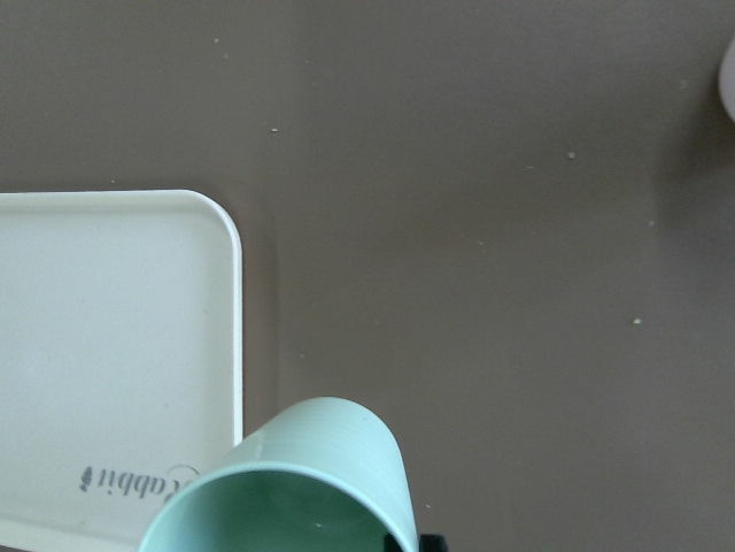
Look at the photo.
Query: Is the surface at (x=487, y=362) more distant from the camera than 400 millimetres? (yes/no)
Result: No
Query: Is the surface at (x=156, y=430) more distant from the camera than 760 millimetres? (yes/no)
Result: No
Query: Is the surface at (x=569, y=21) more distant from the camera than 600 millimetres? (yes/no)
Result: No
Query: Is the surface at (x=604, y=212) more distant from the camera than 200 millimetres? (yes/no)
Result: Yes
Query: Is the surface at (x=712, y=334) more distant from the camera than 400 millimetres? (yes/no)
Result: No
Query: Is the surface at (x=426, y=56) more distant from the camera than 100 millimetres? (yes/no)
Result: Yes
